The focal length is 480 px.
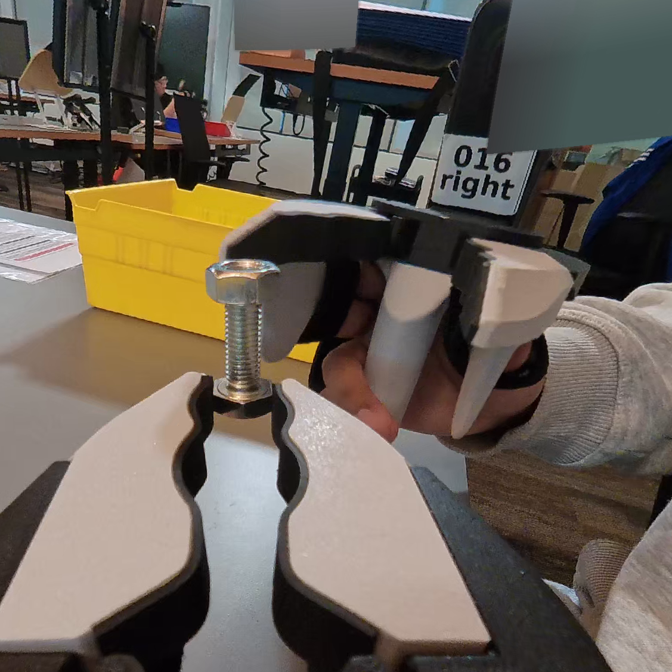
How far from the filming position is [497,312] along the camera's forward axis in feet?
0.396

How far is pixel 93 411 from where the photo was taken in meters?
0.292

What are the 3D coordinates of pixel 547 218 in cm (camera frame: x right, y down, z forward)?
(115.3, -61.4, 317.6)

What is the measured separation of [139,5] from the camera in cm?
132.4

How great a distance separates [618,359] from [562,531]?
1.370m

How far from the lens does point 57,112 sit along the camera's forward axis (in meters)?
3.782

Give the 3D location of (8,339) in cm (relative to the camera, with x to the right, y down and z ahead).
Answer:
(-26.8, 0.3, 35.5)

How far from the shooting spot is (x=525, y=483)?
167.4 centimetres

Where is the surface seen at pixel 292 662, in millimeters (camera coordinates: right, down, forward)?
(-17, 129, 170)

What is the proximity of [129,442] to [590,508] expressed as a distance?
1.824m

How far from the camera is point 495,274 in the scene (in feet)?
0.423

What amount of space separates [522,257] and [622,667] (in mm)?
182

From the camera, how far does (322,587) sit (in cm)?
6.6

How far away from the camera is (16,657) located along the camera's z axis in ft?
0.162

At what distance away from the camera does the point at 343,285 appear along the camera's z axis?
0.675 feet
